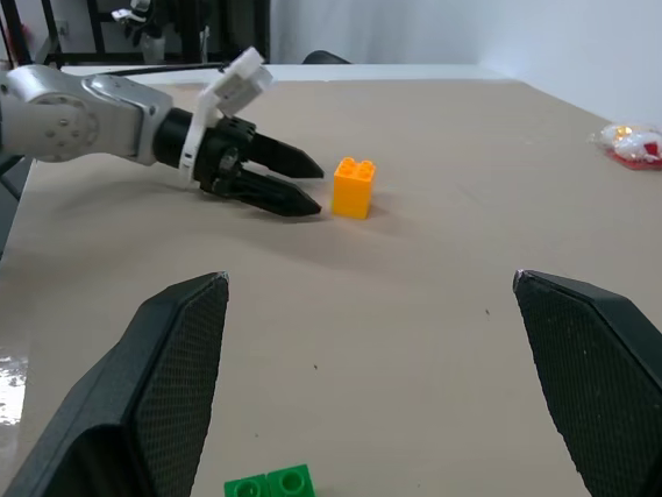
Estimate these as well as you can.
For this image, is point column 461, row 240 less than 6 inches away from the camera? No
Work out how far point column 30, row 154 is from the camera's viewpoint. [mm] Its depth is about 329 millimetres.
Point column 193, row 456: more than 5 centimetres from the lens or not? Yes
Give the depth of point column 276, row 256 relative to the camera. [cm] 32.9 centimetres.
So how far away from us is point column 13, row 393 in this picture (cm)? 22.3 centimetres.
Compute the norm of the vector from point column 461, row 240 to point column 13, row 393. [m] Roughly 0.306 metres in a straight line.
